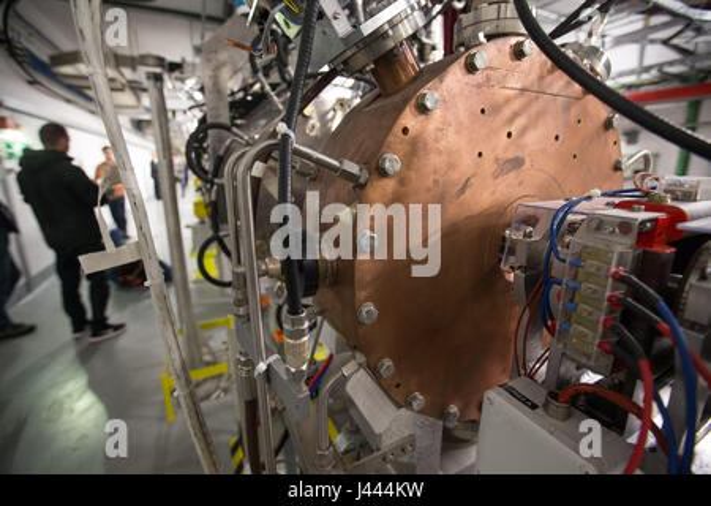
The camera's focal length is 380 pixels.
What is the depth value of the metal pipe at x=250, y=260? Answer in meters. 0.497 meters
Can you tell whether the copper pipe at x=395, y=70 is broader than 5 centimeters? Yes
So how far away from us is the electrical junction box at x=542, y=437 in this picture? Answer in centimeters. 40.3 centimeters
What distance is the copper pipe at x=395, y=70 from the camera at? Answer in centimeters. 49.3 centimeters
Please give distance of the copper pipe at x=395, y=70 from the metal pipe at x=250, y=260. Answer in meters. 0.310 meters
